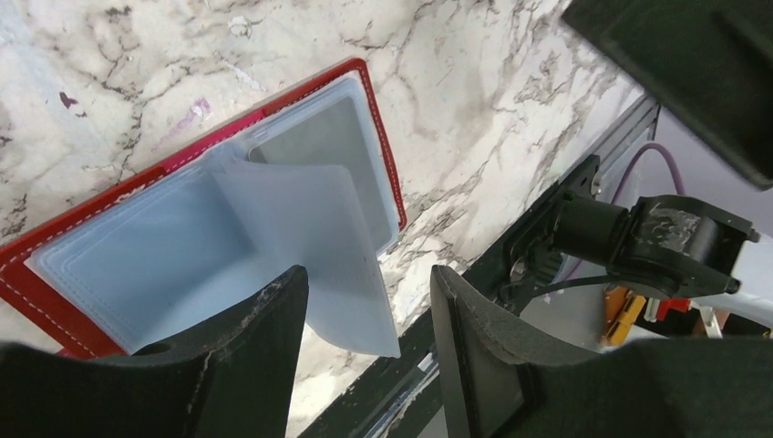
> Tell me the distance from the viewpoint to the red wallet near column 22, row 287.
0.119m.
